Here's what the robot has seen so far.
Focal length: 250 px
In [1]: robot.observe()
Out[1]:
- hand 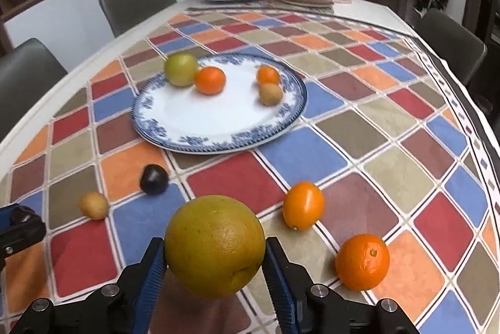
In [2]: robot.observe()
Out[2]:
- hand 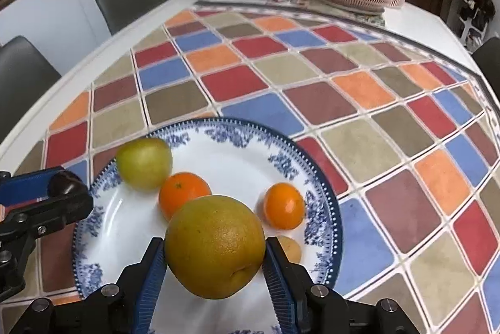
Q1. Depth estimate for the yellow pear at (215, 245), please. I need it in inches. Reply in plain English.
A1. The distance between the lens and the yellow pear at (215, 245) is 3.7 in.

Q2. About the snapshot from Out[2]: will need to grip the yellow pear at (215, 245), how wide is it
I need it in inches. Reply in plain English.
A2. The width across the yellow pear at (215, 245) works out to 1.8 in.

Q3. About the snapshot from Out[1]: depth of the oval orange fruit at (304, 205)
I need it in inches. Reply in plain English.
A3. In camera coordinates, the oval orange fruit at (304, 205) has a depth of 6.6 in.

